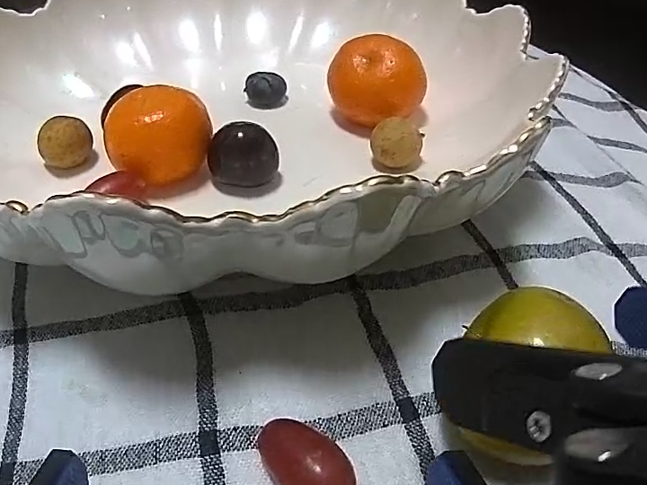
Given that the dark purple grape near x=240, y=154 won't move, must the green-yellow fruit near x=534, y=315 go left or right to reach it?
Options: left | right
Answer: left
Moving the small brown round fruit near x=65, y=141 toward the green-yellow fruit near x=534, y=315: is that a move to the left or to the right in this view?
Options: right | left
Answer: right
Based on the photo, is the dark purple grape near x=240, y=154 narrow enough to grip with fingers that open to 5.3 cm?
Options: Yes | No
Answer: Yes
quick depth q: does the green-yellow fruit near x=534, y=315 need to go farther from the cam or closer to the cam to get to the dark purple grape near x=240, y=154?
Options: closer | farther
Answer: farther
